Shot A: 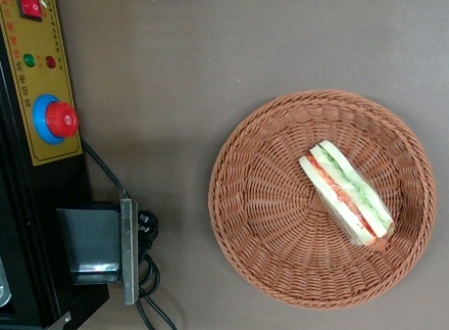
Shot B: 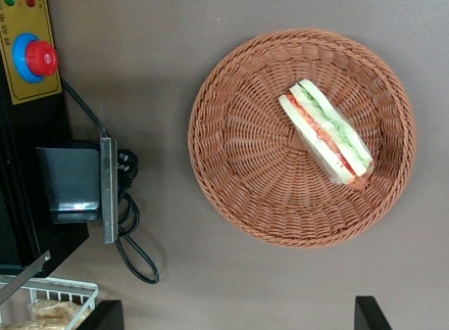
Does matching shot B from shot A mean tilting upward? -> no
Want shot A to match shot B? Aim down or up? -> down
